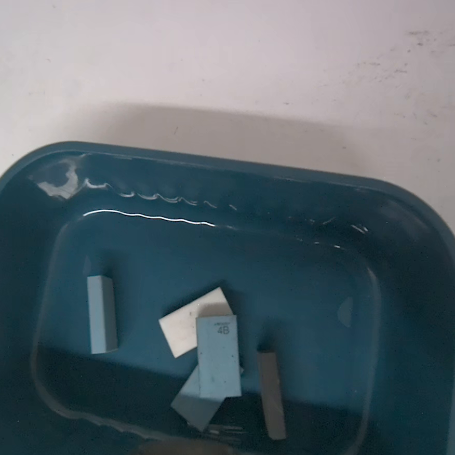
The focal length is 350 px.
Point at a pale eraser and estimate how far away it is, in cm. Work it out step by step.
Location: (207, 306)
Endpoints: (166, 339), (229, 305)
Size in pixels = sqrt((229 - 166)^2 + (339 - 305)^2) = 72 px
True size: about 4.5 cm
Distance = focal length * true size / size in pixels = 350 * 4.5 / 72 = 21.9 cm
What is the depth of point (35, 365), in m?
0.23
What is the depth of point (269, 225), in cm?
23.1
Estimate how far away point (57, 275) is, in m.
0.24
